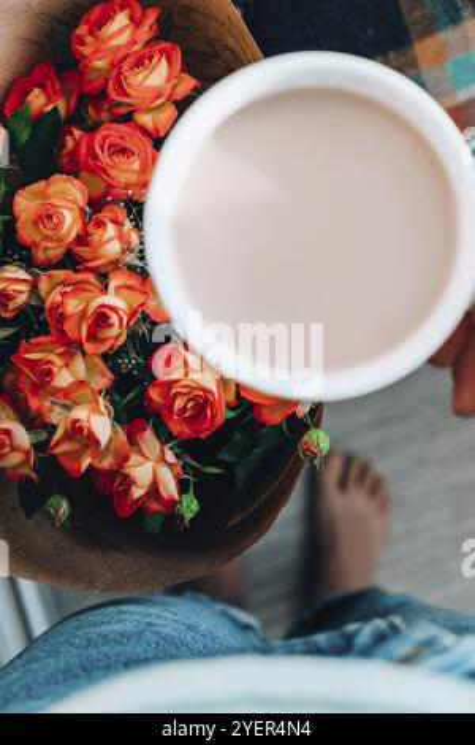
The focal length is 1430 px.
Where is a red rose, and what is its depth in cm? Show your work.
Location: (151, 86)
Opposite edges: (141, 126), (163, 42)
Size in the image = √((163 − 141)² + (126 − 42)²) = 87 px
Actual size ≈ 4.8 cm
Depth = focal length × actual size ÷ size in the image = 1430 × 4.8 ÷ 87 = 78.9 cm
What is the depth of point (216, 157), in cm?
73.3
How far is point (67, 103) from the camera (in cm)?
80.6
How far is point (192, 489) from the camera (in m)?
0.826
